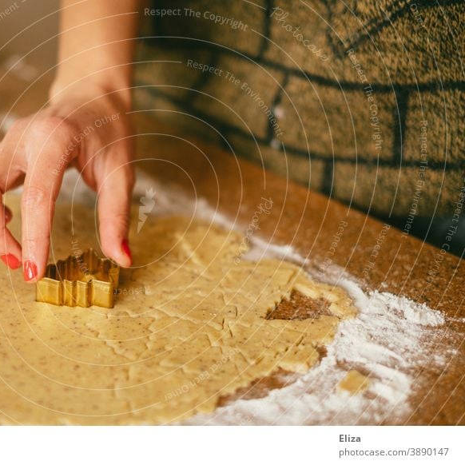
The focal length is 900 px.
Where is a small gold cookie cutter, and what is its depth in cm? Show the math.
Location: (80, 281)
Edges: (37, 288), (118, 276)
Size in the image = √((118 - 37)² + (288 - 276)²) = 82 px
Actual size ≈ 4.8 cm
Distance = focal length · actual size / size in the image = 900 · 4.8 / 82 = 52.7 cm
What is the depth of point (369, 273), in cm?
56.6
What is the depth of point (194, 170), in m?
0.682
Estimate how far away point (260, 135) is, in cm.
69.1
